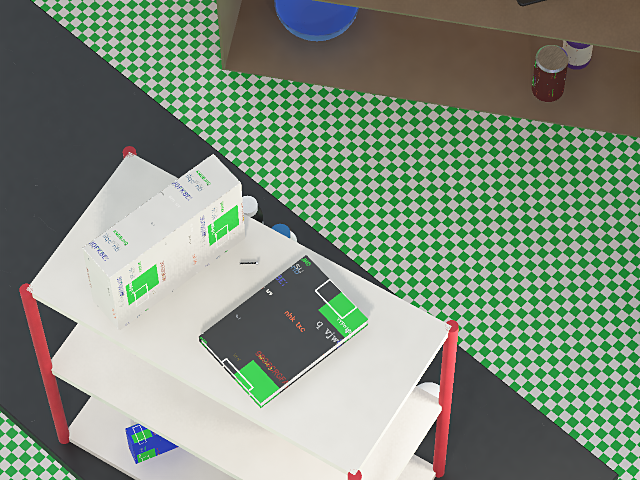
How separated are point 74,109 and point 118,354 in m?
0.61

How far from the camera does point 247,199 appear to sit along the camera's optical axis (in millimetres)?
3619

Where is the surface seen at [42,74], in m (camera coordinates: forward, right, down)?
(3.854, -0.443, -0.264)

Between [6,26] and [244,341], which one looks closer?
[244,341]

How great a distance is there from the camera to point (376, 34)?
500.0 cm

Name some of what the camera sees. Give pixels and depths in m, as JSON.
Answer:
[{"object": "book", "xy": [283, 331], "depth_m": 3.079}]

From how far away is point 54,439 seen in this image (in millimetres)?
3558

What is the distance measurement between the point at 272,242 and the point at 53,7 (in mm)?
2011

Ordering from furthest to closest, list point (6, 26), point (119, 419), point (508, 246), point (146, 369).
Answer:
point (508, 246), point (6, 26), point (119, 419), point (146, 369)

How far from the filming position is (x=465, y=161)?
4.86 m

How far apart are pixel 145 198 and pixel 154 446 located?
1.539 ft

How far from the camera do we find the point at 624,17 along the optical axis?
4.64 meters

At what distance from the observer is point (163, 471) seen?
351.8 centimetres

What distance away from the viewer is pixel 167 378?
10.917ft

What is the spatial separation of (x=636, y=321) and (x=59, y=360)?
1666 mm

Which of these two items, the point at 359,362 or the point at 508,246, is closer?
the point at 359,362

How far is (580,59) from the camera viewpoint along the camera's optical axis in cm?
492.2

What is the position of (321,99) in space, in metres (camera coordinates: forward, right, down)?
(4.934, 0.003, -0.287)
